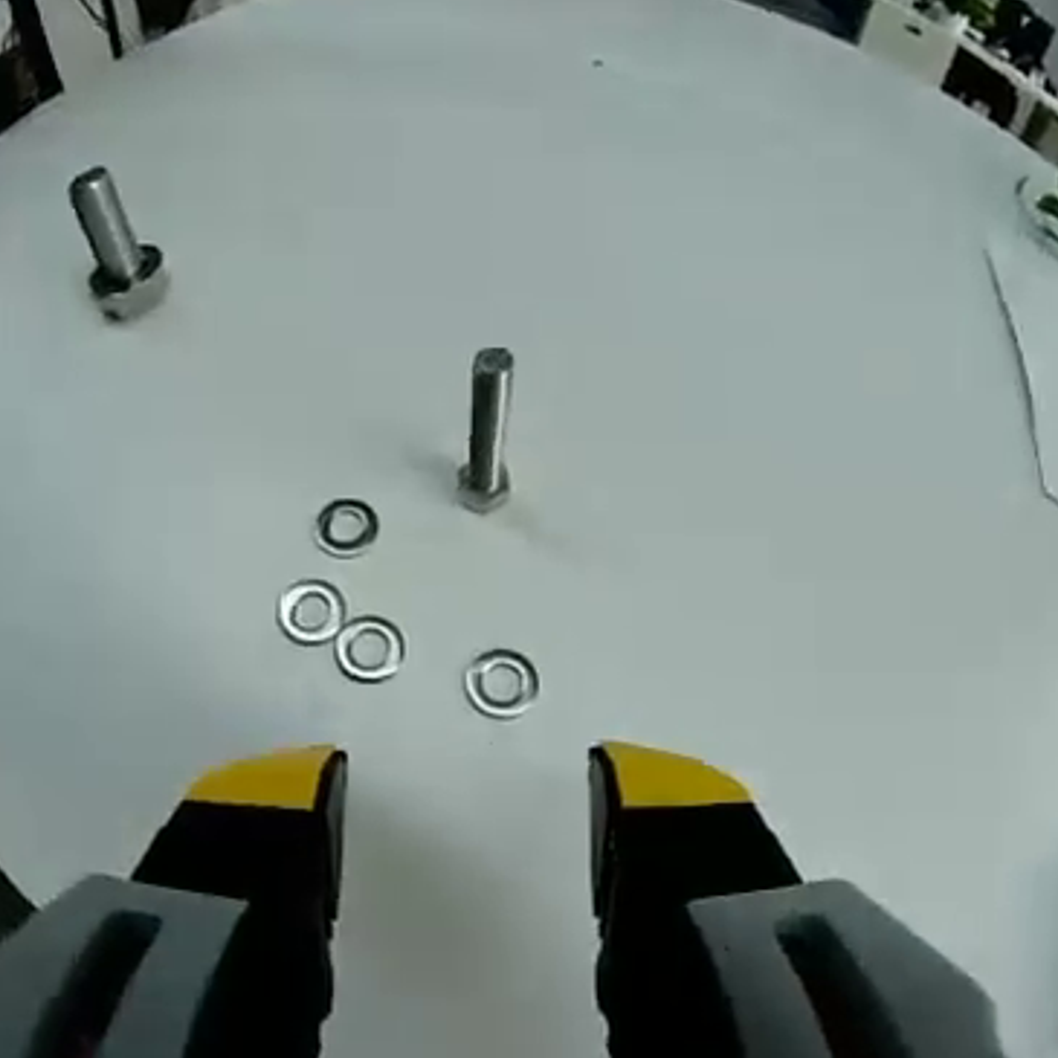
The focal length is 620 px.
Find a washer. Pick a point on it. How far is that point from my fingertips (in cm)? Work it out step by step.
Where the fingertips would meet: at (495, 734), depth ≈ 12.8 cm
Washer: at (494, 702), depth ≈ 15.9 cm
Forward = object depth - fingertip depth = 15.9 - 12.8 = 3.1 cm
Right of the fingertips ≈ 0.2 cm
Down from the fingertips ≈ 0.4 cm
Distance = √(forward² + right² + down²) = √(3.1² + 0.2² + 0.4²) = 3.1 cm
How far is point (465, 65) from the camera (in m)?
0.39
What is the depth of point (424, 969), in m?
0.12
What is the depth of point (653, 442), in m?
0.20
